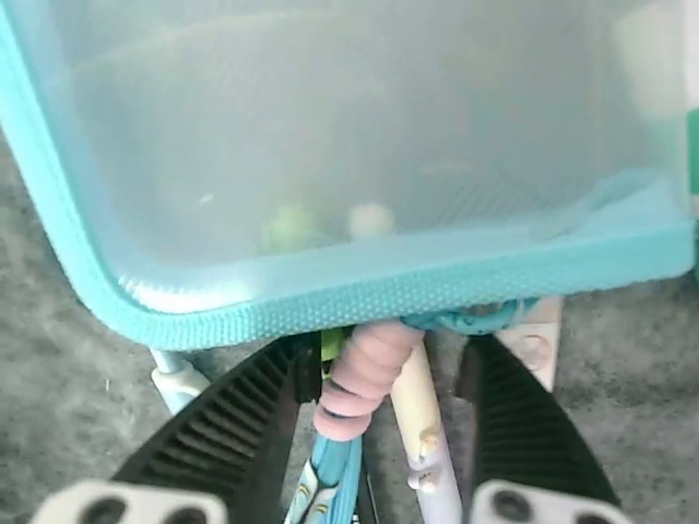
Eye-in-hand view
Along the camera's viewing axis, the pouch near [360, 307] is one hundred seventeen millimetres out.
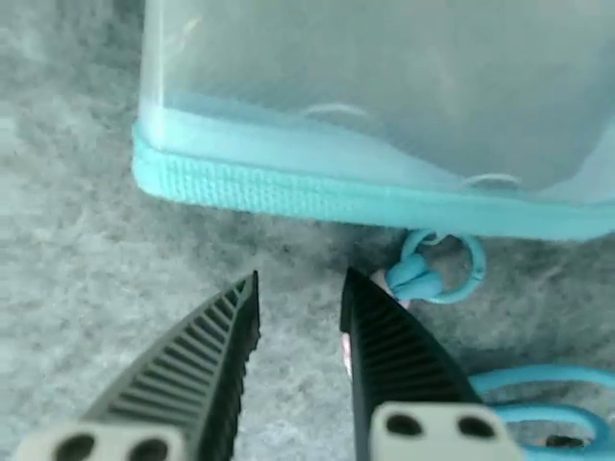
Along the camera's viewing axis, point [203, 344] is ninety-nine millimetres out.
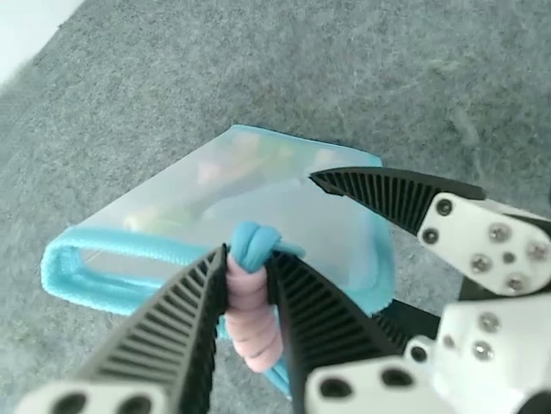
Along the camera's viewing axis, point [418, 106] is two hundred ninety-four millimetres out.
